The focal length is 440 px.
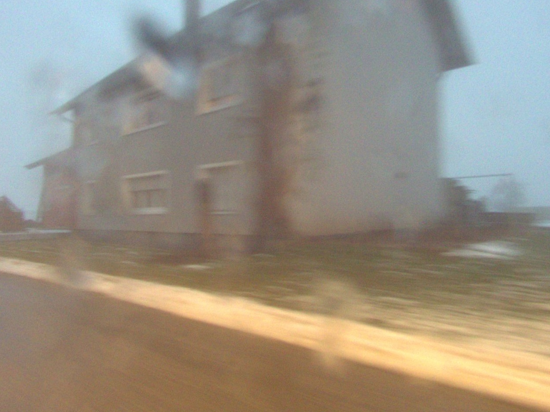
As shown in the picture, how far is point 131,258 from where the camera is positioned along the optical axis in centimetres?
1017

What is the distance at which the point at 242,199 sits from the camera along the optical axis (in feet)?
36.3

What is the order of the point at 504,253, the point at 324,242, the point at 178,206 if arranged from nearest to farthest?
the point at 504,253 → the point at 324,242 → the point at 178,206

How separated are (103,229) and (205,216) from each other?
6168mm

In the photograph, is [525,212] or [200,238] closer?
[200,238]

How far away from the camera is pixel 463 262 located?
7157 millimetres

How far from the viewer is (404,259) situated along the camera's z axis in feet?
24.6

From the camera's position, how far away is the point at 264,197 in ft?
34.2

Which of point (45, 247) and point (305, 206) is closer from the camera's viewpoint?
point (305, 206)

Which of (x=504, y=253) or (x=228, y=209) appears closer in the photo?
(x=504, y=253)

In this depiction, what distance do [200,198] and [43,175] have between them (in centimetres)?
2660

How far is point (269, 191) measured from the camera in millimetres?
10370

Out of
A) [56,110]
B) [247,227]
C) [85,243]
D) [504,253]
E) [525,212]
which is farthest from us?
[56,110]

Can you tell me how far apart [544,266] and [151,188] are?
36.9ft

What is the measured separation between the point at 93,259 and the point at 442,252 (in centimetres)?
755

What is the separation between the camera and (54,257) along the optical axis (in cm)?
1057

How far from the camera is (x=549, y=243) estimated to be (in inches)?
391

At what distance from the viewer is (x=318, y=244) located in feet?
30.3

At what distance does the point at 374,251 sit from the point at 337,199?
14.1 feet

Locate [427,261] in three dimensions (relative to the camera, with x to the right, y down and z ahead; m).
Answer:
(2.50, 0.89, 7.31)

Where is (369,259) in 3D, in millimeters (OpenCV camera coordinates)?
(1629, 910, 7664)

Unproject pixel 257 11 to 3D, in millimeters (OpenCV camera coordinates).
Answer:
(-47, -504, 1149)

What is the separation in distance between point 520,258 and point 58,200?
30109 millimetres
